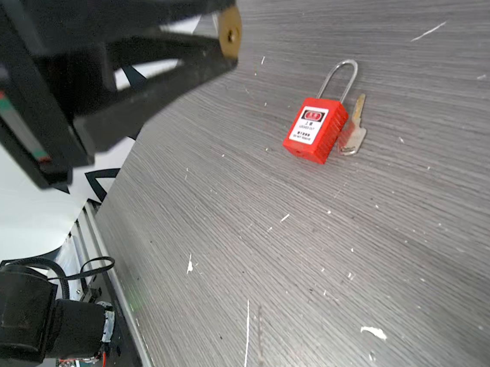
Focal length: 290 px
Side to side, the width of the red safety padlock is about 0.040 m.
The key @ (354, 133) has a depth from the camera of 0.236 m.
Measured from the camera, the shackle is 0.252 m away.
